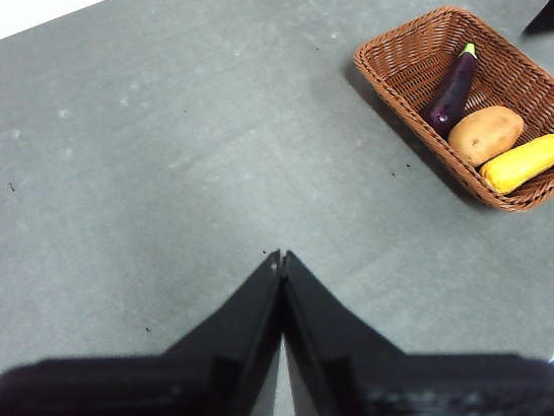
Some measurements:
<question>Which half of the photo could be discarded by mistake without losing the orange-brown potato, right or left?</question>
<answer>left</answer>
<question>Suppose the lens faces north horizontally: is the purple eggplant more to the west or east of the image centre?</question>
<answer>east</answer>
